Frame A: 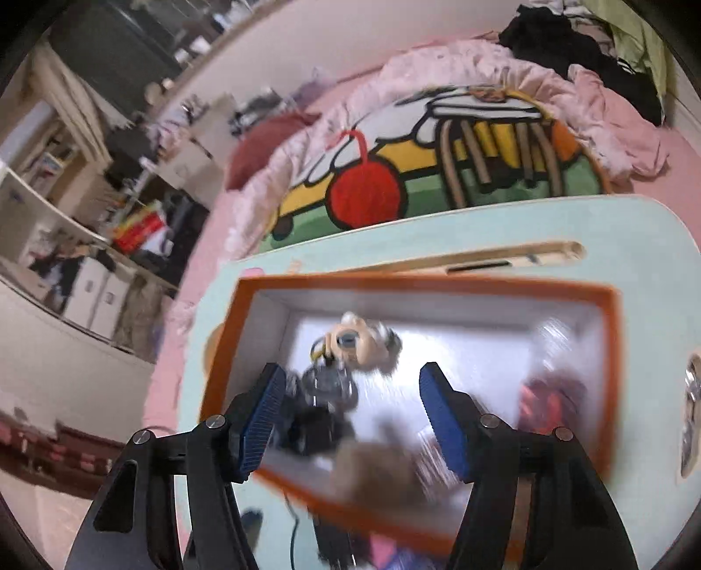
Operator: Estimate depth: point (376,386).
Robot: Depth: 18.2 centimetres.
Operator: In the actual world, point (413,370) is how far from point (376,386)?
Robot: About 2.9 centimetres, straight-line.
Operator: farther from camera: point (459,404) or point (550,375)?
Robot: Point (550,375), I'd say.
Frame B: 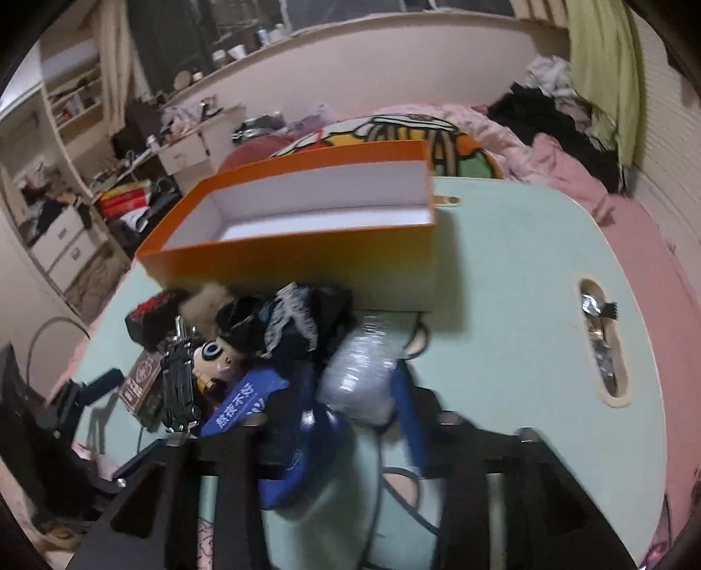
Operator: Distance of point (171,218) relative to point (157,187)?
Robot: Somewhere around 167.3 centimetres.
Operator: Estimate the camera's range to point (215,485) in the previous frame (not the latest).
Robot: 4.6 centimetres, roughly.
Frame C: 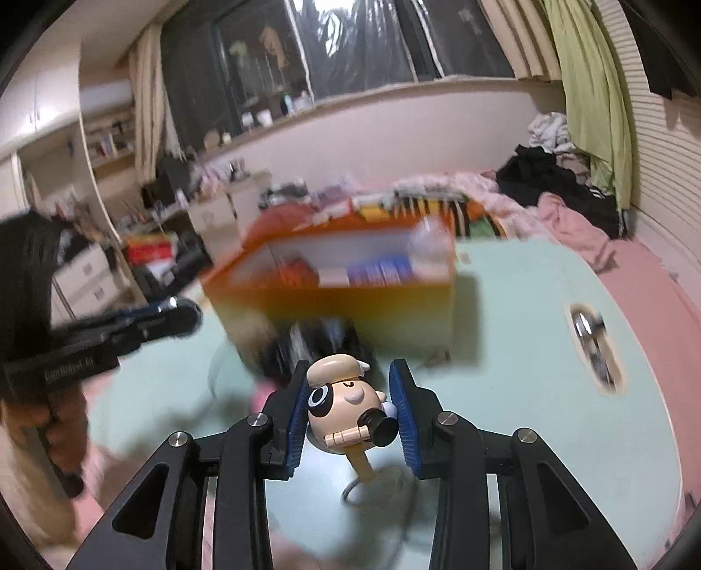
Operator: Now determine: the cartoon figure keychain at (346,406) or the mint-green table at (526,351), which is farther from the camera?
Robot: the mint-green table
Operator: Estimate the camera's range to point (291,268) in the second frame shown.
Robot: Point (291,268) in the second frame shown sits about 15.2 centimetres away.
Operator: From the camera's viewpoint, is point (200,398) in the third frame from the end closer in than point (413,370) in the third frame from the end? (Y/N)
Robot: N.
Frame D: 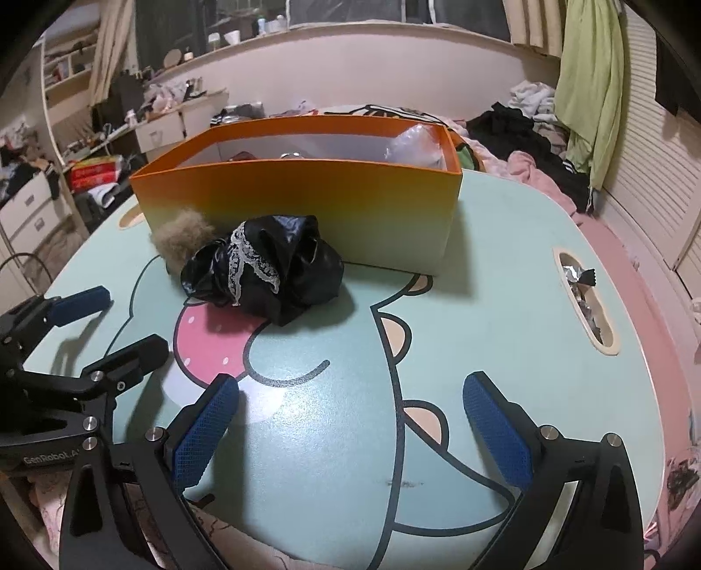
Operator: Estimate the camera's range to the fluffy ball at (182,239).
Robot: 13.4 centimetres, roughly.
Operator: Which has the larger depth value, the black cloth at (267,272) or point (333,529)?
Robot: Farther: the black cloth at (267,272)
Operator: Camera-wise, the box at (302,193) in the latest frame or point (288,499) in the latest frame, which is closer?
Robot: Point (288,499) in the latest frame is nearer.
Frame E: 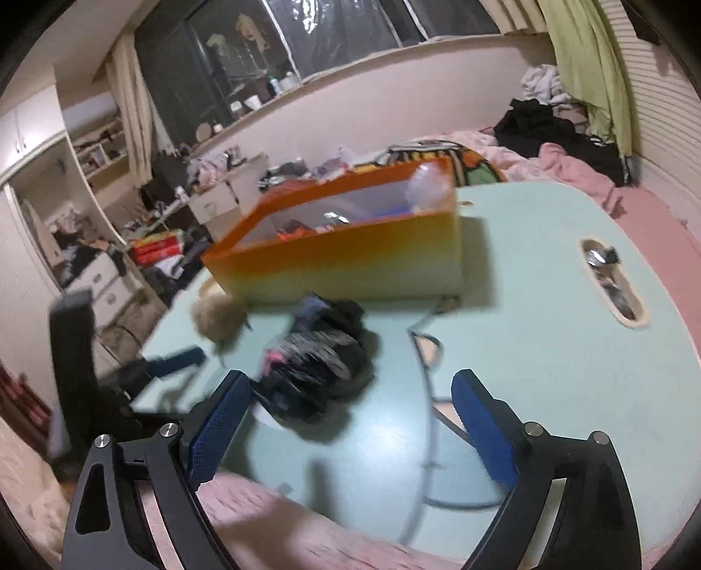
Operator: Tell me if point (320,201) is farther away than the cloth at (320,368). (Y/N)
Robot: Y.
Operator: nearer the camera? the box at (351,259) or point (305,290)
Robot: The box at (351,259), I think.
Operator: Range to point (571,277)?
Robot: Around 14.7 centimetres.
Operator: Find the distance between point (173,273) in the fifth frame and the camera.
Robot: Around 138.9 centimetres.
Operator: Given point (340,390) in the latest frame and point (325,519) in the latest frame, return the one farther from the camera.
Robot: It's point (340,390) in the latest frame.
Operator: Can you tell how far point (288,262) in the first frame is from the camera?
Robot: The camera is 27.9 centimetres from point (288,262) in the first frame.
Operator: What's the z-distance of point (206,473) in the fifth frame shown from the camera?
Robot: 6.3 centimetres.
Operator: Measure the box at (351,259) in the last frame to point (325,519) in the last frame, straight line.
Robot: 15.5 centimetres or so.
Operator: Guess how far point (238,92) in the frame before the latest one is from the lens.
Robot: That's 110.5 centimetres.
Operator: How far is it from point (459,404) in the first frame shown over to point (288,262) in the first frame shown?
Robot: My estimate is 23.4 centimetres.
